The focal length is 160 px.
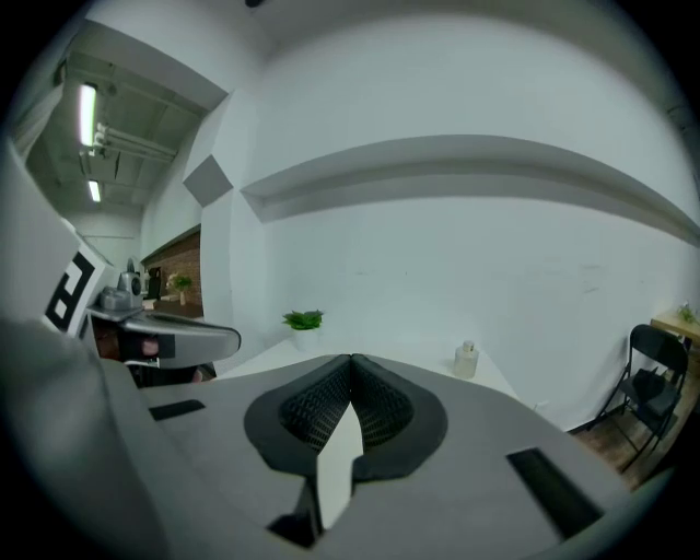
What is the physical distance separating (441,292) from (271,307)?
833 millimetres

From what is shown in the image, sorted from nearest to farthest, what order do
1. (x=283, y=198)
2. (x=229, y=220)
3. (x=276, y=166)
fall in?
(x=276, y=166), (x=229, y=220), (x=283, y=198)

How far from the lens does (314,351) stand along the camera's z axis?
0.587 m

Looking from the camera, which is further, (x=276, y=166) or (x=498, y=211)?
(x=276, y=166)

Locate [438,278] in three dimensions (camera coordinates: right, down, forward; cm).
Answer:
(32.6, 1.6, 56.7)

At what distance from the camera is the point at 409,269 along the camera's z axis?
0.604 meters

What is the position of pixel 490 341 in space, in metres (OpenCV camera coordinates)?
(0.541, 0.260, 0.495)

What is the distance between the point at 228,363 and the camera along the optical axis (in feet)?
2.508

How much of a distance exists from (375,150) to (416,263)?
43.9 centimetres

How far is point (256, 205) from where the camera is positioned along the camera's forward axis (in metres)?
0.818

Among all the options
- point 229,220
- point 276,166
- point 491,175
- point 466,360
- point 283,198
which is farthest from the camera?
point 283,198

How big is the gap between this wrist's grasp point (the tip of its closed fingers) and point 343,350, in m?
0.542

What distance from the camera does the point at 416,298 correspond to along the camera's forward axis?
598mm

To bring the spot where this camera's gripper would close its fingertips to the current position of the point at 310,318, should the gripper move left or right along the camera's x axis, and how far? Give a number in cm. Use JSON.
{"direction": "left", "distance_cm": 13.9}

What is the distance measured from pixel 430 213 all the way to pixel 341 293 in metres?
0.480

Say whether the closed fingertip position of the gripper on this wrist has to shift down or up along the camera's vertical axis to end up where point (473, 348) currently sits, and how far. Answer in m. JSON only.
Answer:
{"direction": "down", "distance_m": 0.152}

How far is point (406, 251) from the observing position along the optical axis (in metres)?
0.605

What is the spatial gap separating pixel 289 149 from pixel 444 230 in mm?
718

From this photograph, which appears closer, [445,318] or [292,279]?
[445,318]

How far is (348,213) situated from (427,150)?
0.395 metres

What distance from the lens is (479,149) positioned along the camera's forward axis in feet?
1.344

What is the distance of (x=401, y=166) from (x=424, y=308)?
57.7 cm

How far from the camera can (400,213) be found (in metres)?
0.605

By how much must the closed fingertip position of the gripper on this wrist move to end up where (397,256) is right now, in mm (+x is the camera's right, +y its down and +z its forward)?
(191, -121, 512)

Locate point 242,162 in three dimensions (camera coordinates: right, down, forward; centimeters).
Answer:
(-57.8, -60.2, 69.5)

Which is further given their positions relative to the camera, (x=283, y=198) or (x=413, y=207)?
(x=283, y=198)

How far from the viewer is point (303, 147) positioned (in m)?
0.563
